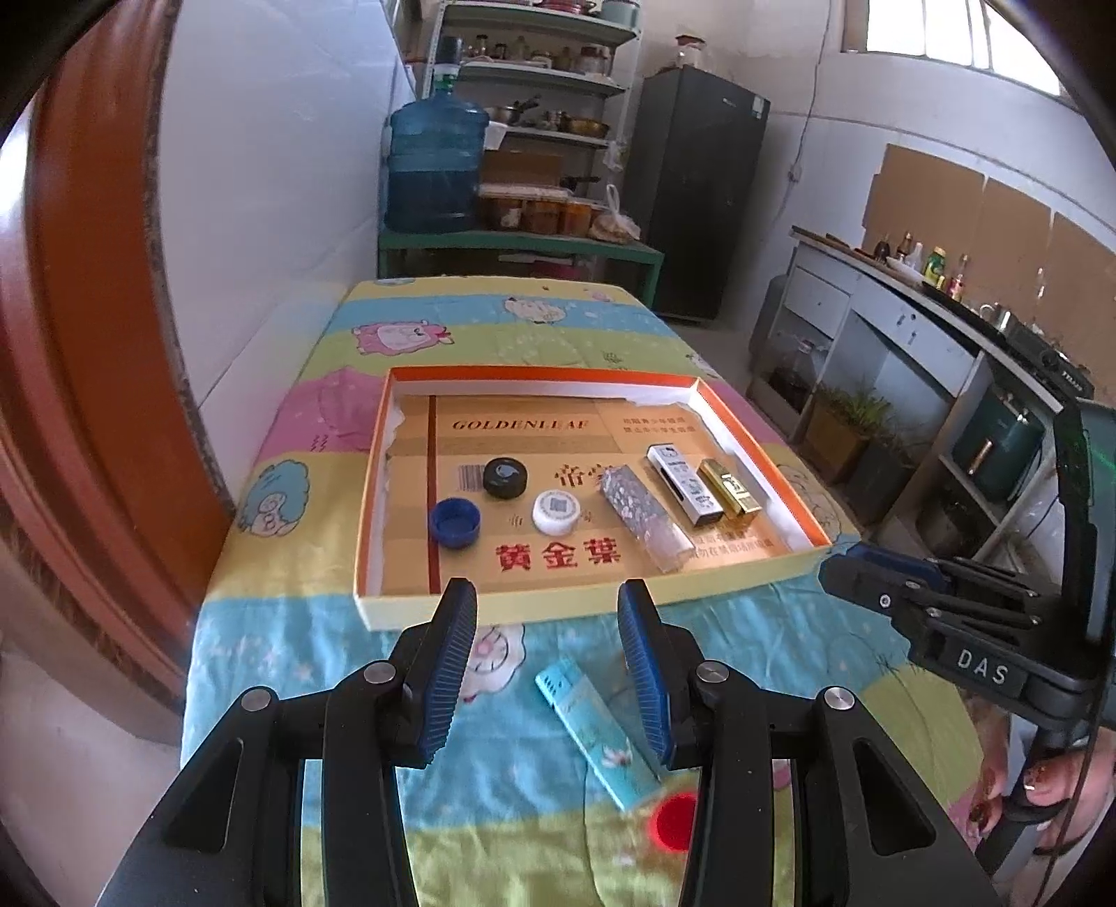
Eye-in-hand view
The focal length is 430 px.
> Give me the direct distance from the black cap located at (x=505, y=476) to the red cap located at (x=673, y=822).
Around 22.8 centimeters
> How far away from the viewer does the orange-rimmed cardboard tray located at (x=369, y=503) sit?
Around 23.6 centimeters
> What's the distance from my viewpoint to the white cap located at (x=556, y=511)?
Around 26.9 centimeters
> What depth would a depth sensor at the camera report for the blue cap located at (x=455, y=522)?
Around 25.5 centimeters
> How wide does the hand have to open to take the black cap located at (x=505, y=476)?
Around 3.0 centimeters
